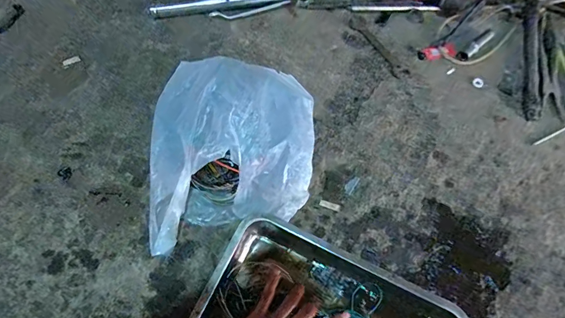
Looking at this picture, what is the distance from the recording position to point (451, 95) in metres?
0.697

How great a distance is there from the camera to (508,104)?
0.693 meters

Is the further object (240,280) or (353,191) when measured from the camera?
(353,191)

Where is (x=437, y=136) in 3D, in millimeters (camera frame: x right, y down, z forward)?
(264, -37, 665)

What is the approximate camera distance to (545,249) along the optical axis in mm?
606

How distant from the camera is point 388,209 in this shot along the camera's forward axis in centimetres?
61.2

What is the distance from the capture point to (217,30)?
72.4 centimetres

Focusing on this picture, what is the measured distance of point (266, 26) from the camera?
73.5 cm

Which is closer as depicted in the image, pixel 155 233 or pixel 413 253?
pixel 155 233

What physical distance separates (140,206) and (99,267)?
4.54 inches

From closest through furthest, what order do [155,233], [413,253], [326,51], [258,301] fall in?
1. [258,301]
2. [155,233]
3. [413,253]
4. [326,51]

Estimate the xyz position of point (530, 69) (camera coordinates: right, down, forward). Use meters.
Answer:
(0.440, -0.158, 0.716)

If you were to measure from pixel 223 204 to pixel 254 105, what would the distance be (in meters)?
0.169

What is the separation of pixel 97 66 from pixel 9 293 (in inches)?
17.61

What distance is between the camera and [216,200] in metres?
0.583

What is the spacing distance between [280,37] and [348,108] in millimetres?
202

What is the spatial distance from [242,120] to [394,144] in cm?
28.0

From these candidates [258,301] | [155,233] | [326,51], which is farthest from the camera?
[326,51]

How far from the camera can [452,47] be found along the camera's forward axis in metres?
0.726

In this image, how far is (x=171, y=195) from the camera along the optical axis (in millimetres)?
549

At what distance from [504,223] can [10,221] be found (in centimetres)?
81.4

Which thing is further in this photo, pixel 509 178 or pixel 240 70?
pixel 509 178

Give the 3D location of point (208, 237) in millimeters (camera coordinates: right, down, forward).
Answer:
(-123, 129, 574)
